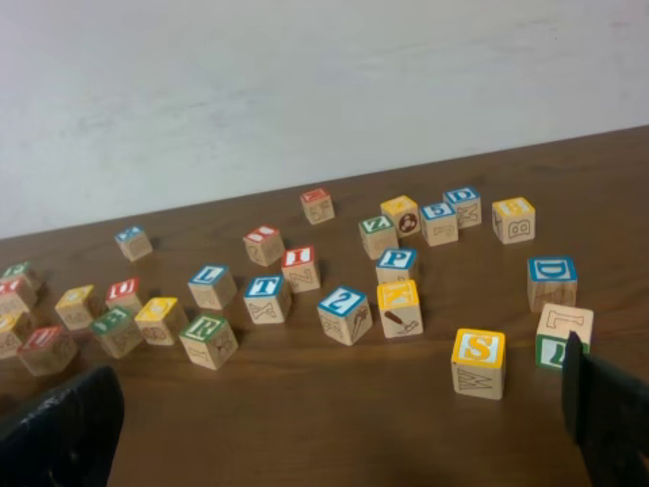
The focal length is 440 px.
* **true distance the surface at (83, 282) to the surface at (39, 294):** 5.3 centimeters
* **depth to the surface at (376, 126):** 58.6 centimeters
* **camera depth of the surface at (218, 441):** 29.7 centimeters
* **the surface at (39, 294) depth value:** 53.5 centimeters
* **the surface at (218, 441) / the surface at (102, 286) distance:** 30.1 centimeters
* **distance from camera to the surface at (253, 341):** 37.4 centimeters
